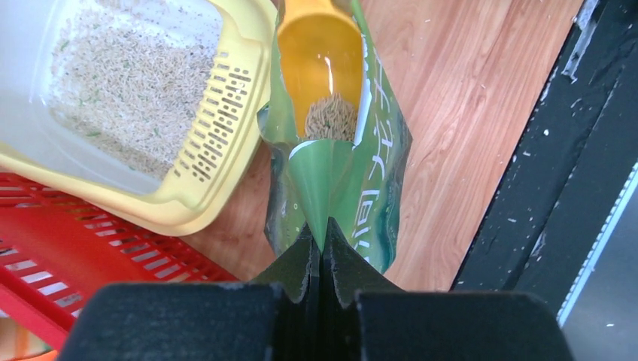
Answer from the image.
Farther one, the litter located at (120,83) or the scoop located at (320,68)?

the litter

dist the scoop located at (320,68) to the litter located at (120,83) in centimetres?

approximately 36.9 centimetres

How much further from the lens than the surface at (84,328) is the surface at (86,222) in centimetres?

approximately 31.5 centimetres

